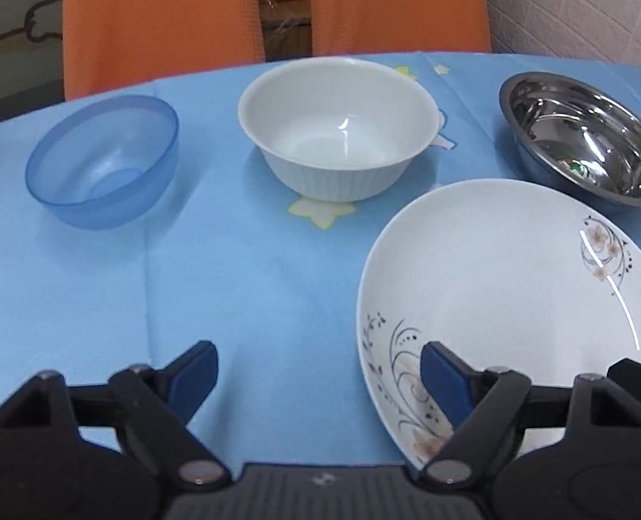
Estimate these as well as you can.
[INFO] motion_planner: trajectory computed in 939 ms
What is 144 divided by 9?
It is 16.

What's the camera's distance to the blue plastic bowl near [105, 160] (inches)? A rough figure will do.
10

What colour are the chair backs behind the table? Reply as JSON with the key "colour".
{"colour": "orange"}

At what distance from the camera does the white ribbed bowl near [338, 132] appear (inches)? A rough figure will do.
11

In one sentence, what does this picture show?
It shows a gripper's view of a table set with three bowls and a floral-patterned plate.

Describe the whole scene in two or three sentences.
Three empty bowls and a large white plate with a floral pattern sit on a table covered with a light blue cloth. Two orange chair backs stand behind the table. The dark jaws of a gripper reach in from the bottom of the view.

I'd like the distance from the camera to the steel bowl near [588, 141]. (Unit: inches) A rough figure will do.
11

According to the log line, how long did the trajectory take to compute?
The trajectory took 939 ms to compute.

